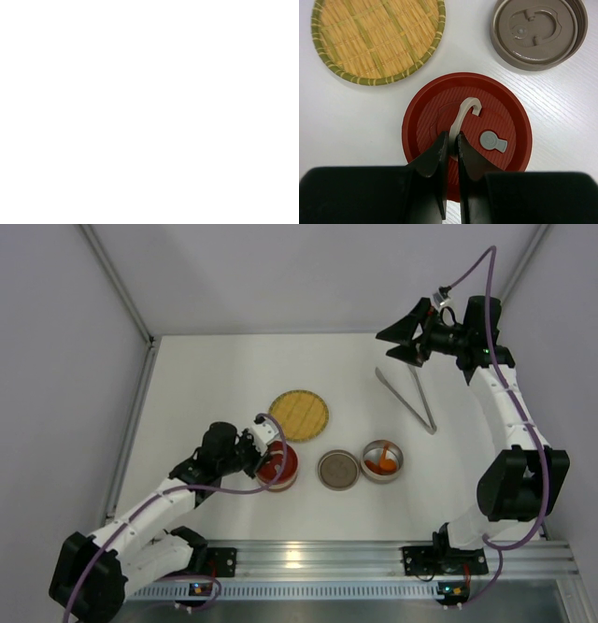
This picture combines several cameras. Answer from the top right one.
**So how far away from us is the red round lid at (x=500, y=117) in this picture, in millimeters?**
Close to 162 millimeters.

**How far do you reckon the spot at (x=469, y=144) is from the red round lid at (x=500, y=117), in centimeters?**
~6.2 centimeters

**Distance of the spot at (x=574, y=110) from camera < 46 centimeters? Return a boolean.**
true

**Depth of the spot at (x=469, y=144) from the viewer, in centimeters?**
11.1 centimeters or so.

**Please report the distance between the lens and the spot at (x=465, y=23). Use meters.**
I'd say 0.248 meters.

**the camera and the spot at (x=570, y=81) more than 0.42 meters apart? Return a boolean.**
false

